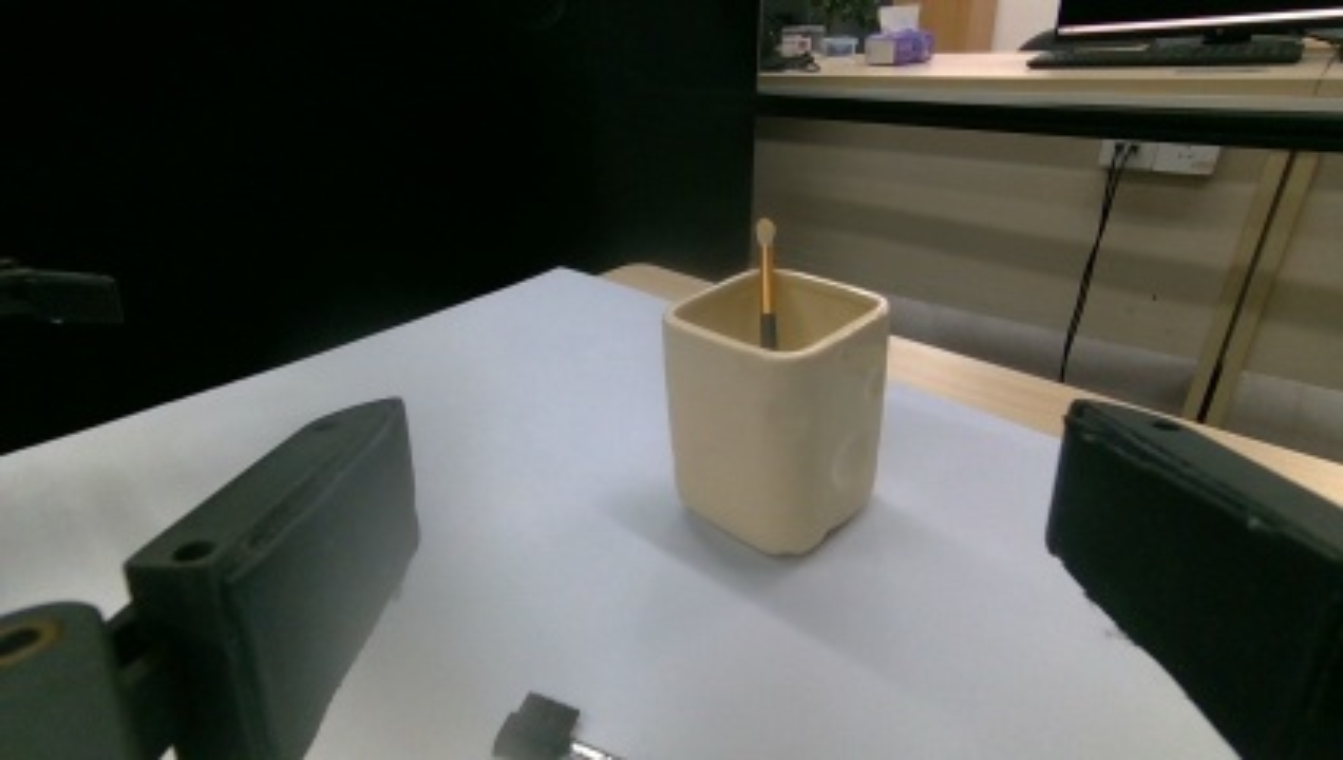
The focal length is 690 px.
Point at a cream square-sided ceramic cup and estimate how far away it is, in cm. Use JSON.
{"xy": [777, 416], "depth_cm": 28.0}
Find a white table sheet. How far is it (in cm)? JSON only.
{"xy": [524, 460], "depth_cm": 41.2}
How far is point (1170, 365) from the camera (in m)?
1.48
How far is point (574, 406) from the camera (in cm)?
46.2
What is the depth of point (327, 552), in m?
0.06
